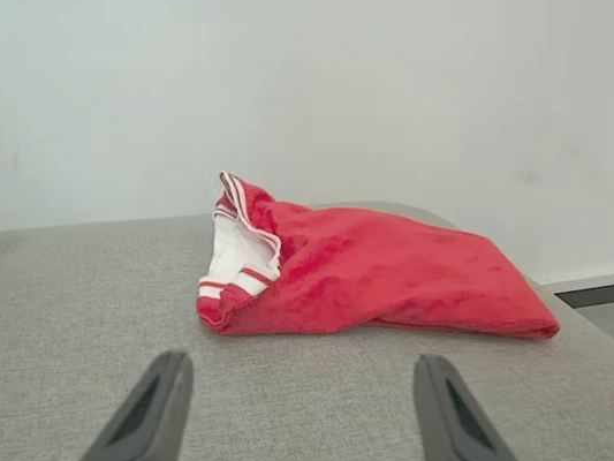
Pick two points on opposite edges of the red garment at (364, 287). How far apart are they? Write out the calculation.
Physical size: about 21.6 cm
Edges: (214, 250), (554, 334)
Apparent size = sqrt((554 - 214)^2 + (334 - 250)^2) = 350 px
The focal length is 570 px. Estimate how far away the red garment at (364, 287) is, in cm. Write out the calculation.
Depth = focal length * physical size / apparent size = 570 * 21.6 / 350 = 35.2 cm
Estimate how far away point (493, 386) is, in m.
0.301
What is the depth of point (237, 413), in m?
0.270
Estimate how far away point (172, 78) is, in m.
0.685
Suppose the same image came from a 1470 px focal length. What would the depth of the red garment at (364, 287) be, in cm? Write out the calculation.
Depth = focal length * physical size / apparent size = 1470 * 21.6 / 350 = 90.7 cm
